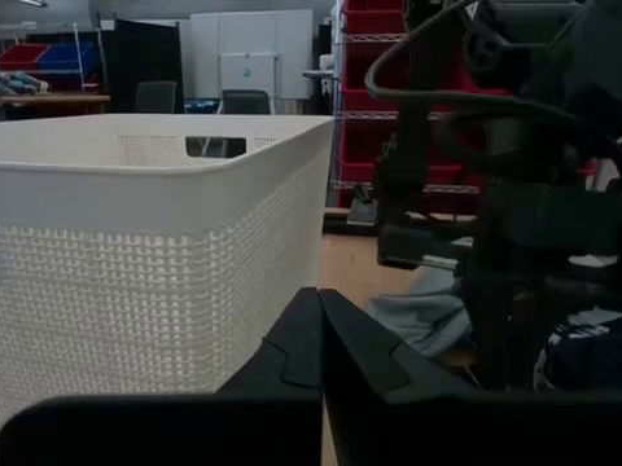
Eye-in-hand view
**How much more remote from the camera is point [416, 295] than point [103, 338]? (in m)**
Around 0.260m

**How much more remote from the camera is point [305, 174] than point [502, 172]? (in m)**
Around 0.041m

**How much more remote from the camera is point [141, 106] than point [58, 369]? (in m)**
Around 3.345m

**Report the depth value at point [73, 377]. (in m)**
Around 0.183m

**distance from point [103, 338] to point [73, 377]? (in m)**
Around 0.029m

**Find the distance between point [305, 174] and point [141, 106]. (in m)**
Around 3.681m

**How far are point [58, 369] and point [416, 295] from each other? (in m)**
Around 0.335m

